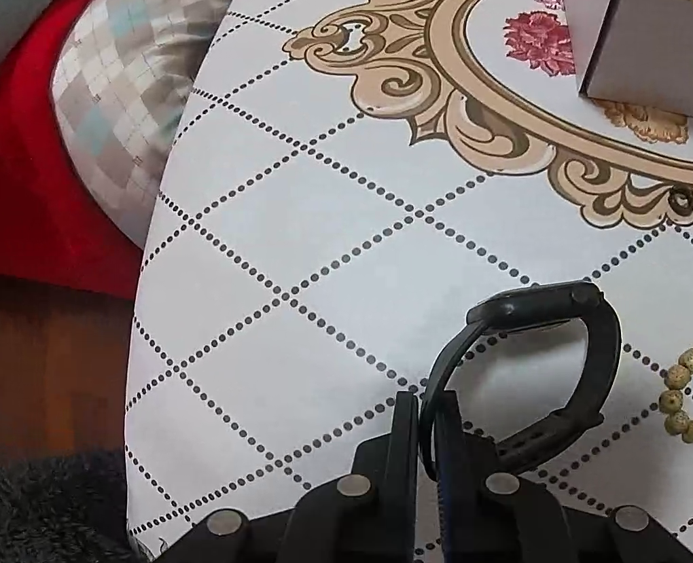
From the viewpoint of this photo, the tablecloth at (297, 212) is 17.4 cm away.
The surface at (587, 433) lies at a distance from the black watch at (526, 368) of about 3.4 cm.
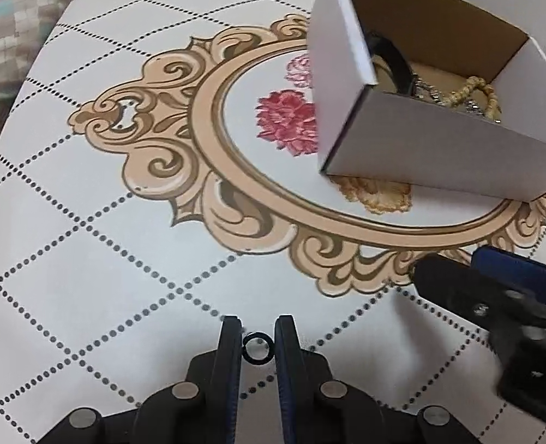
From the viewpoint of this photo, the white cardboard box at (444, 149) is 14.9 cm away.
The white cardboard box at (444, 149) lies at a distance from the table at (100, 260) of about 17.8 cm.
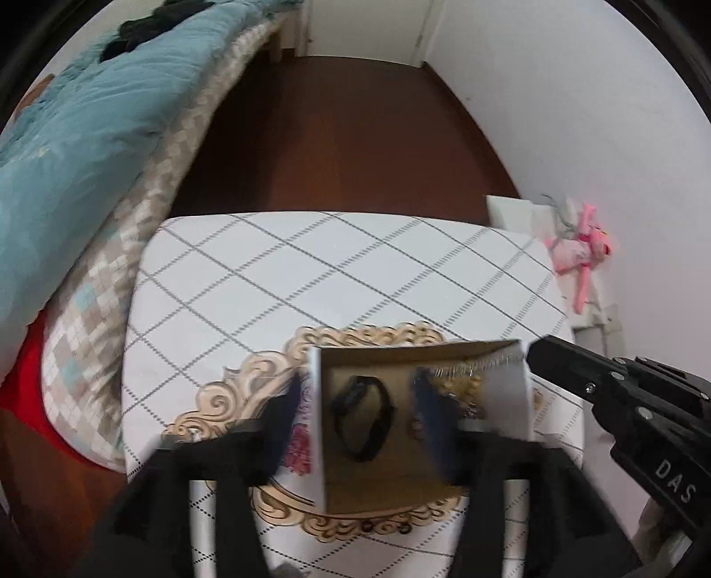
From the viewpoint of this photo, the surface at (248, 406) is 21.7 cm away.
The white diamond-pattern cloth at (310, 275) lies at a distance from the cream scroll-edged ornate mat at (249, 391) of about 12.7 cm.
